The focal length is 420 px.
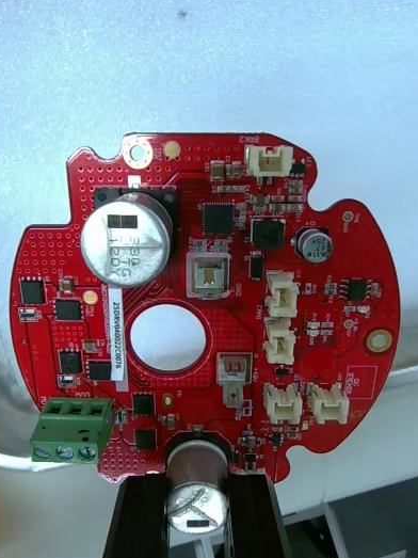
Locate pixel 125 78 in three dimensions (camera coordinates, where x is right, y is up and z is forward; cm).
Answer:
(-3.1, 7.4, 15.4)

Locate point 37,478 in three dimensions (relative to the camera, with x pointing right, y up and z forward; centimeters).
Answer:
(-9.5, -11.0, 22.5)

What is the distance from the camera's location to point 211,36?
15.5 centimetres

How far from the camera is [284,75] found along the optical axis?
16.6 centimetres

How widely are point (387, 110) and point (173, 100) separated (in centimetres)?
9.2

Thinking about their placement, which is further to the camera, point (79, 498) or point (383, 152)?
point (79, 498)

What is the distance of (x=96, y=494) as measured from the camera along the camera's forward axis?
0.240 m

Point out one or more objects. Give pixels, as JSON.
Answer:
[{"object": "gripped circuit board", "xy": [203, 302]}]

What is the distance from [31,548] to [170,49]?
0.924 ft

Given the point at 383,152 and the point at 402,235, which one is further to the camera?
the point at 402,235

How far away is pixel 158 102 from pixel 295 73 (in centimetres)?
5.6

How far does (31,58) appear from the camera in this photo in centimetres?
14.5

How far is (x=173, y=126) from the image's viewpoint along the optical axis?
165mm

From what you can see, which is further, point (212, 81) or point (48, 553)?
point (48, 553)

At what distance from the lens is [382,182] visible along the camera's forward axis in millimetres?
194

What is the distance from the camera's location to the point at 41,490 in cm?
22.8

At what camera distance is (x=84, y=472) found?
0.230 meters

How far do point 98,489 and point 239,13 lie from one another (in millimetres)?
247
